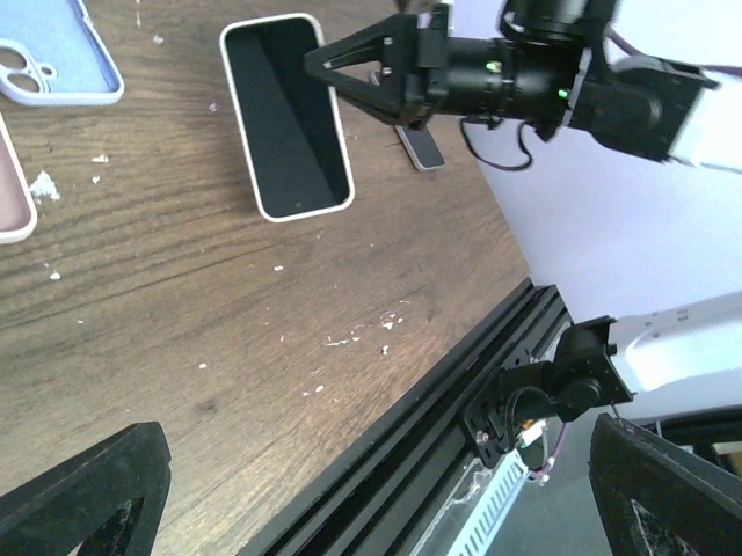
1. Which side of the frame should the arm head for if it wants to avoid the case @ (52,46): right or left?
Right
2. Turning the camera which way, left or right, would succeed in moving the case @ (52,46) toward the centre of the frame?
Left
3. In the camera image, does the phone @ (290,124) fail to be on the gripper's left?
No
